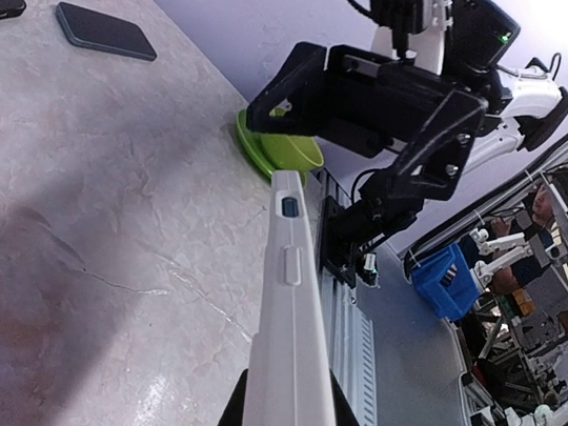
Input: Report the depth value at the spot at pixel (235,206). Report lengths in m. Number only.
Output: 0.400
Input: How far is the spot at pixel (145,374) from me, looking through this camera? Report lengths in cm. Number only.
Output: 20.2
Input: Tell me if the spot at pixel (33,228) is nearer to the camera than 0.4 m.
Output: yes
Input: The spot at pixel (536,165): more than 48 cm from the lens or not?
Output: yes
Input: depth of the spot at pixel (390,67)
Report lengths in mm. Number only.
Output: 209
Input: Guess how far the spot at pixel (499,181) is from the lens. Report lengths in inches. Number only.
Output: 28.4
